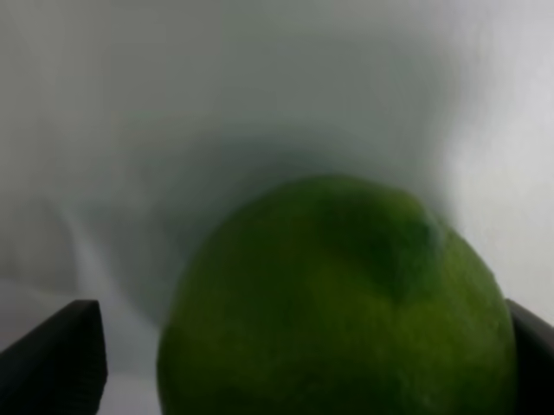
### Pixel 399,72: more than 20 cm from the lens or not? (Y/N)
N

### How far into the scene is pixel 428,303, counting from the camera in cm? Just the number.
7.7

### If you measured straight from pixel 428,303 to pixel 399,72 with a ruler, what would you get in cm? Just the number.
4.4

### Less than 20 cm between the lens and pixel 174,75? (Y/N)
Y

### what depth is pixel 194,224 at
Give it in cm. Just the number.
12.4

